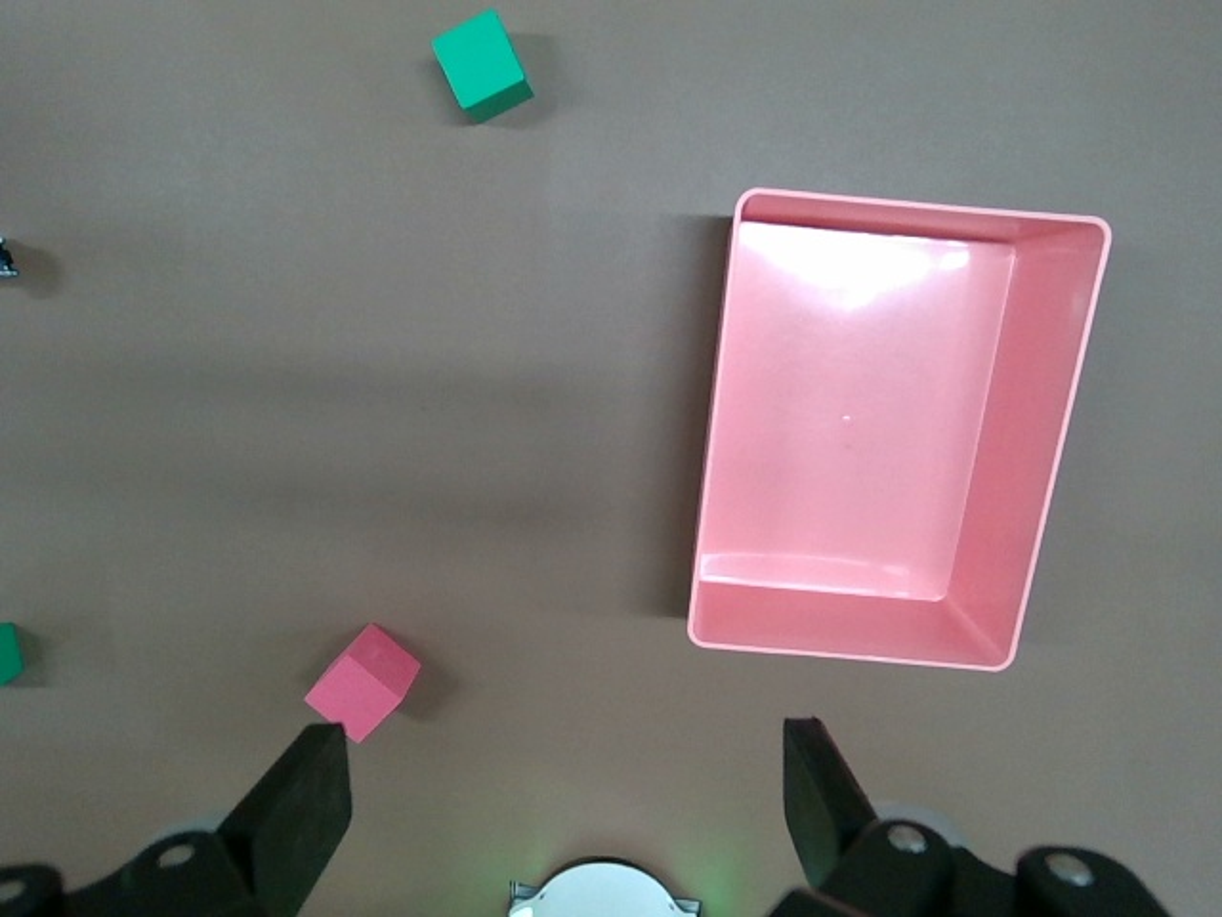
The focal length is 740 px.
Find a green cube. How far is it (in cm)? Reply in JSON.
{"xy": [480, 63], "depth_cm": 49.8}
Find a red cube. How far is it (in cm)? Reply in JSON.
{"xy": [365, 681], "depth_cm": 60.3}
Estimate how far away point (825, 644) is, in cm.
55.6
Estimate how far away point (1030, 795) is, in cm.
67.9
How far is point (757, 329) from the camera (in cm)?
58.5
